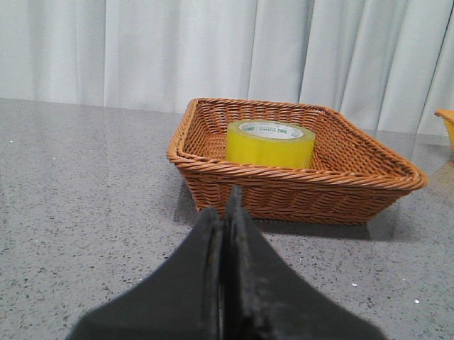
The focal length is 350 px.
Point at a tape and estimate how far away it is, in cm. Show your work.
Position in the image: (259, 142)
Edges: (227, 139), (313, 147)
Size in the image = √((313 − 227)² + (147 − 139)²) = 86 px
True size ≈ 10.4 cm
Distance = focal length × true size ÷ size in the image = 350 × 10.4 ÷ 86 = 42.3 cm
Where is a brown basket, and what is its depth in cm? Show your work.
Position in the image: (357, 177)
Edges: (167, 151), (423, 173)
Size in the image = √((423 − 167)² + (173 − 151)²) = 257 px
True size ≈ 23.9 cm
Distance = focal length × true size ÷ size in the image = 350 × 23.9 ÷ 257 = 32.5 cm
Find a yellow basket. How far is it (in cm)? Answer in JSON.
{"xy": [440, 113], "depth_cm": 64.1}
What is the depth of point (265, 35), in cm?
73.1
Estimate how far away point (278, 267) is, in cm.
7.9
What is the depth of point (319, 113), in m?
0.602
